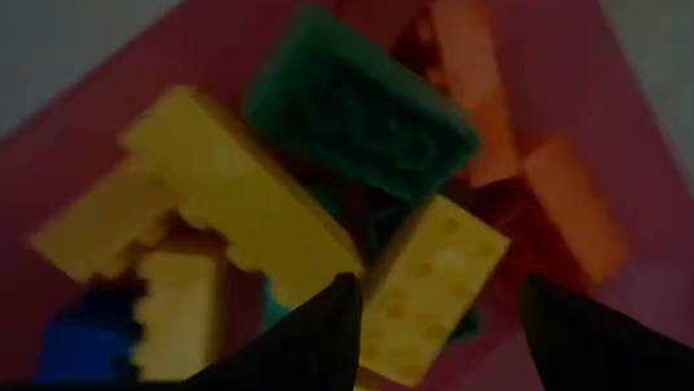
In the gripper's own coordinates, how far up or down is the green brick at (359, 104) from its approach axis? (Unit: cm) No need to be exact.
Shift 5 centimeters up.
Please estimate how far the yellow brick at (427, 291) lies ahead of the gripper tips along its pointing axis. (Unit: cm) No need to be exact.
Around 3 centimeters to go.
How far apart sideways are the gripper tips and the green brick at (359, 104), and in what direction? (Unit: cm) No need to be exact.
Estimate: 2 centimeters left.
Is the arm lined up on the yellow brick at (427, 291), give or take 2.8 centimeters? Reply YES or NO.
YES
